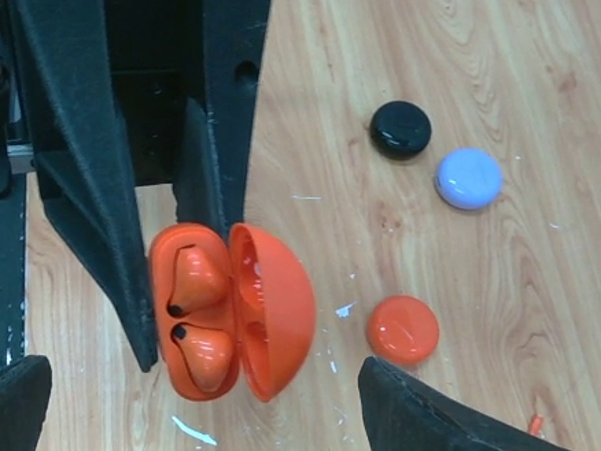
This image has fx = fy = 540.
If someone claimed the orange earbud @ (207, 348) is smaller than the orange charging case @ (265, 314), would they be in error?
=> No.
If only a small patch of counter is free, is the orange earbud @ (207, 348) the better one to put there rather than the orange charging case @ (265, 314)?
=> Yes.
